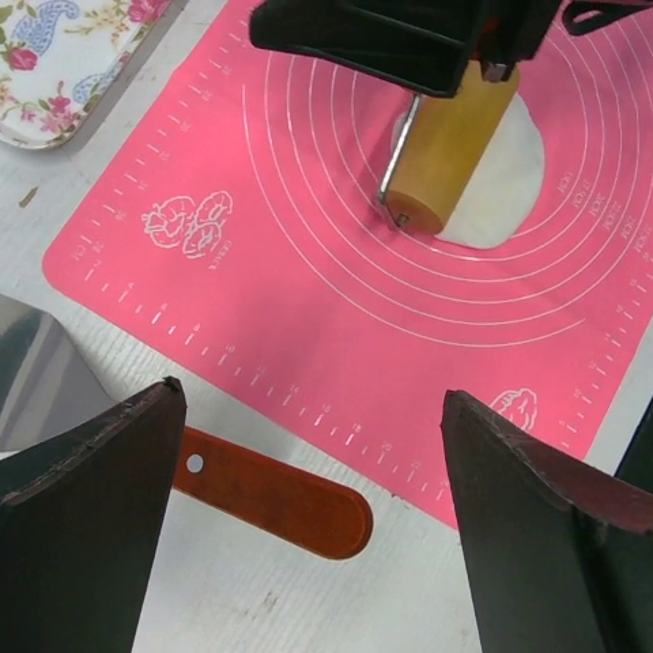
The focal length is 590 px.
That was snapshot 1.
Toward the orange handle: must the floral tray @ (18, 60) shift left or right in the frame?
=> right
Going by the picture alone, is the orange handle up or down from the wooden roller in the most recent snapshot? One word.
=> down
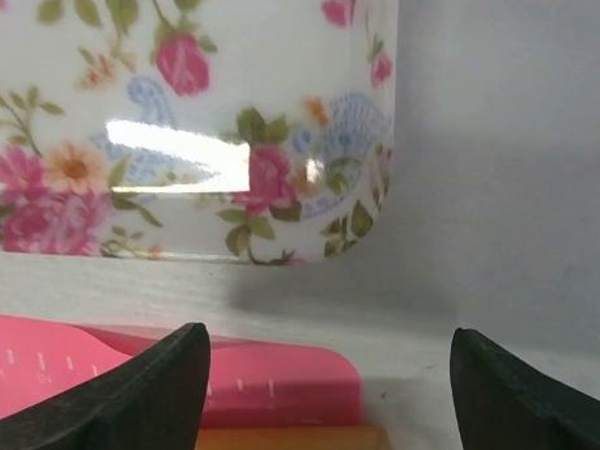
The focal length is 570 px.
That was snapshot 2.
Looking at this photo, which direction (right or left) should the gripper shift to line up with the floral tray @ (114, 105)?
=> left
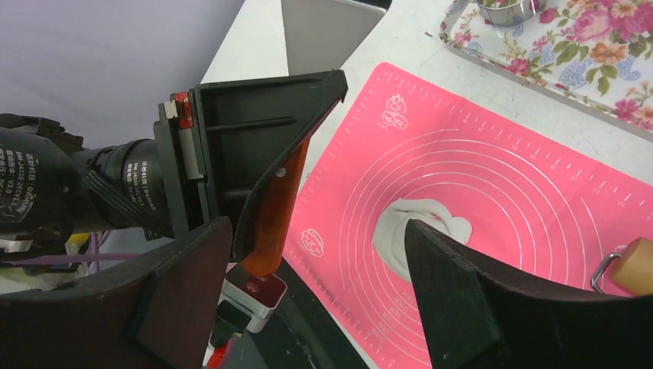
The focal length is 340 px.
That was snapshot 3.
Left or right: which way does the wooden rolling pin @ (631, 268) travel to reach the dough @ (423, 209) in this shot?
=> left
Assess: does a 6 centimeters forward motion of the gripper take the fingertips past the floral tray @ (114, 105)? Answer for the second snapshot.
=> yes
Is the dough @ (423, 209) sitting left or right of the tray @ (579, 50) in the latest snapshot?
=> left
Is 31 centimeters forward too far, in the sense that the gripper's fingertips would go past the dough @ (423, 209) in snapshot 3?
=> yes
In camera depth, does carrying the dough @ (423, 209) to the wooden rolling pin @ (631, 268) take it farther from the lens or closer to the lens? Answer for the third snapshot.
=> closer
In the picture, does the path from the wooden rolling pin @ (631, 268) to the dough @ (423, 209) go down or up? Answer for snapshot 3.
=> up
